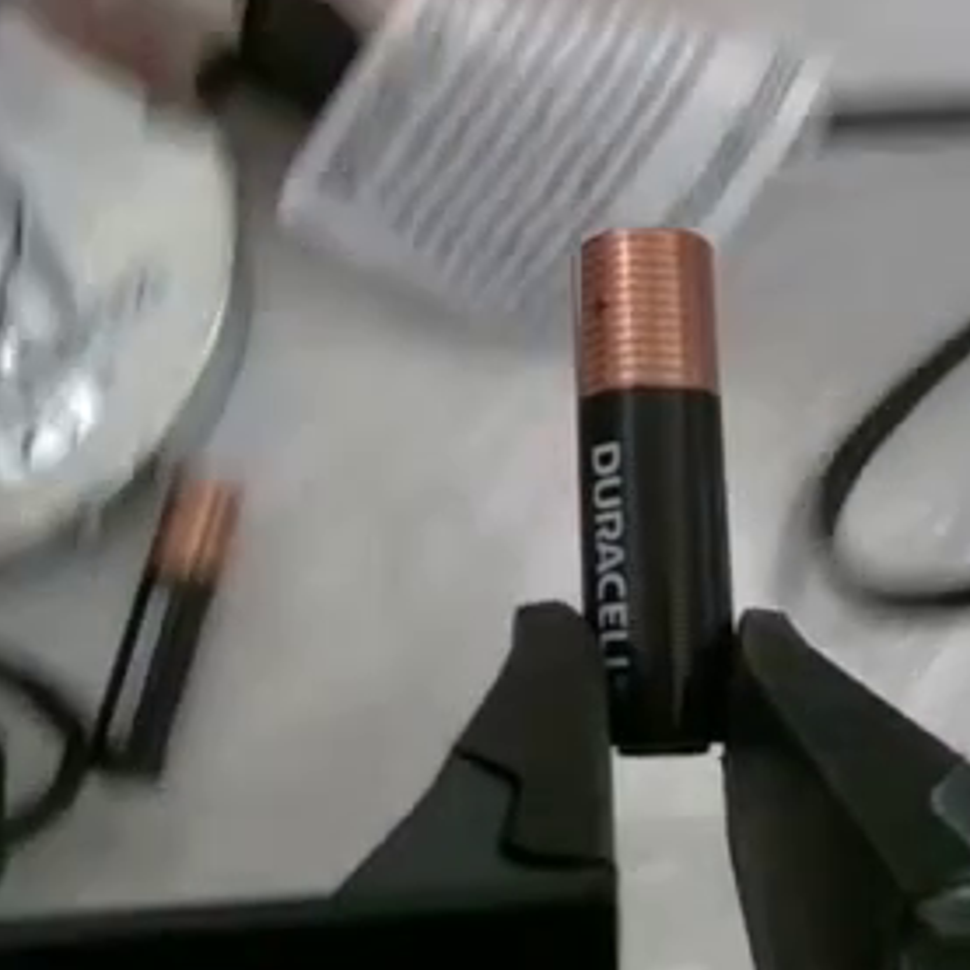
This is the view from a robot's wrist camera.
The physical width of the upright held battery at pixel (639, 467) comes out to 1.3 cm.
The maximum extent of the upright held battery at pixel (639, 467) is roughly 4.9 cm.
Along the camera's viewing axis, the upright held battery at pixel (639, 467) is 10.2 cm out.
